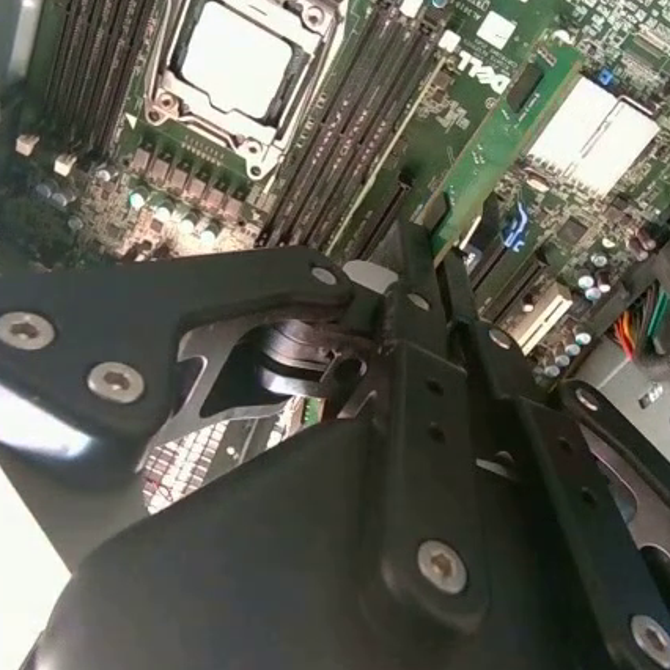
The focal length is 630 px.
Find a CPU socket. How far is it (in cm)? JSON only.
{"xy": [249, 43], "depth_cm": 27.8}
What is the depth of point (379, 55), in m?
0.279
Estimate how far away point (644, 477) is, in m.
0.108
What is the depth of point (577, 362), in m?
0.353
